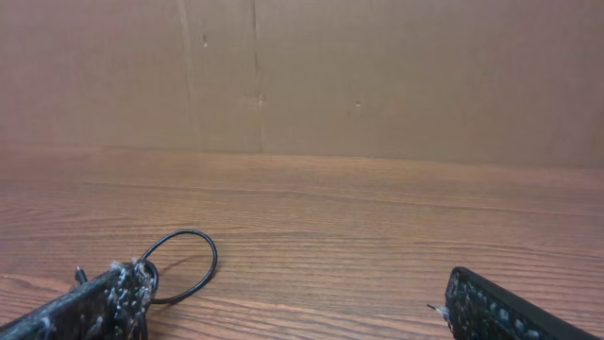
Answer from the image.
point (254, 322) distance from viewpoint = 11.3 in
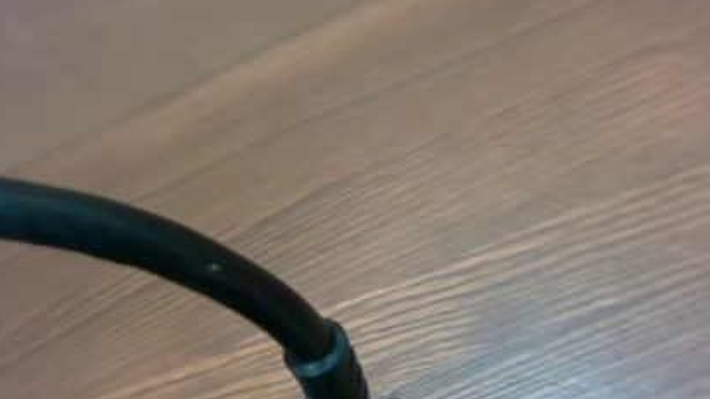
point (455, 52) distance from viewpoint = 20.6 in
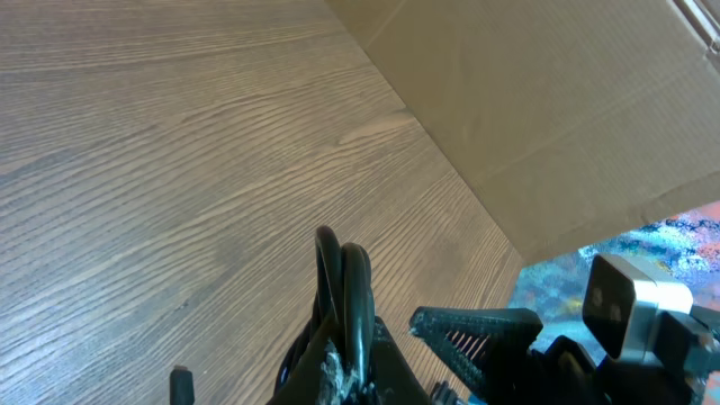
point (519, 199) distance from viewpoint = 29.5 in
